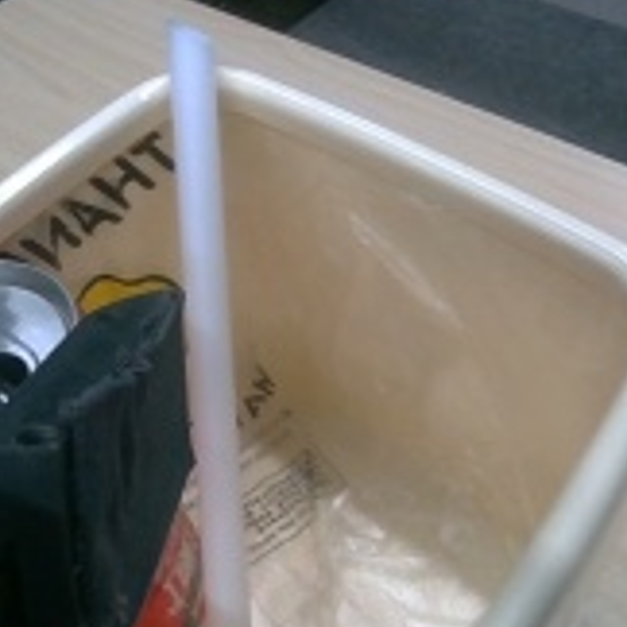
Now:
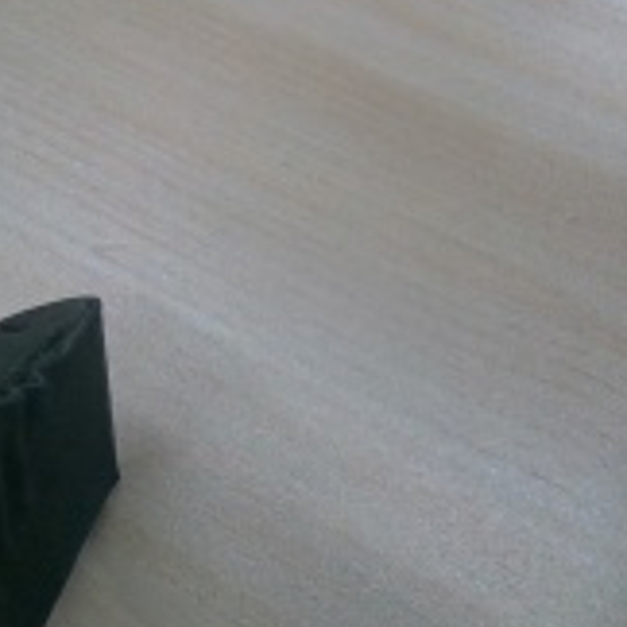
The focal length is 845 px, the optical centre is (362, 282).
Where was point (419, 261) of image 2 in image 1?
out of view
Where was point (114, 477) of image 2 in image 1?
on the gripper
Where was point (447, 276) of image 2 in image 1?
out of view
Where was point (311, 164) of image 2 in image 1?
out of view
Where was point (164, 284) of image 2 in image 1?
out of view
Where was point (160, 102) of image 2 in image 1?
out of view
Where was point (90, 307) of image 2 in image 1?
on the gripper
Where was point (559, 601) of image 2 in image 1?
out of view
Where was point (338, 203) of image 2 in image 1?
out of view
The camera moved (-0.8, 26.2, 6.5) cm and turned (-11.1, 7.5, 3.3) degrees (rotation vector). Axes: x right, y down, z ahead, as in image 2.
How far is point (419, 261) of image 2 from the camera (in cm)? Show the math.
In image 1: out of view, so can't triangulate
Depth: about 11.8 cm
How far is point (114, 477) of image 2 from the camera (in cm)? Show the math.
In image 1: it moves with the camera, so can't triangulate
Depth: about 10.3 cm
